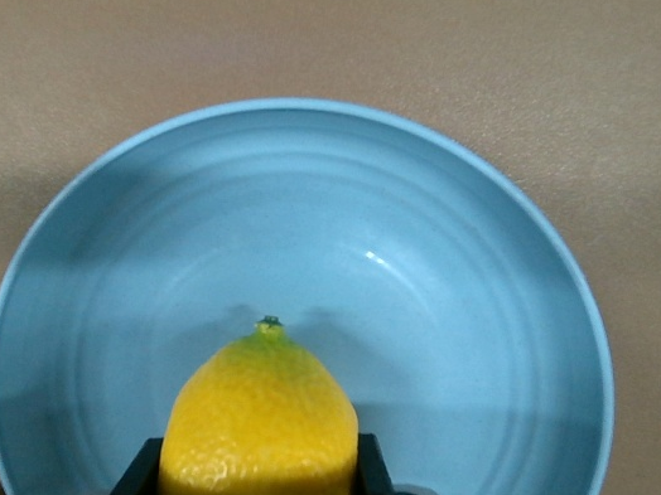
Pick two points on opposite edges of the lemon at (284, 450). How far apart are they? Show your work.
Real span ≈ 5.3 cm
Edge pixels: (162, 445), (357, 453)
Apparent span = √((357 - 162)² + (453 - 445)²) = 195 px
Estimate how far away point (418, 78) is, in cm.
15.7
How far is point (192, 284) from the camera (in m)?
0.169
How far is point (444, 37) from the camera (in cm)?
15.4
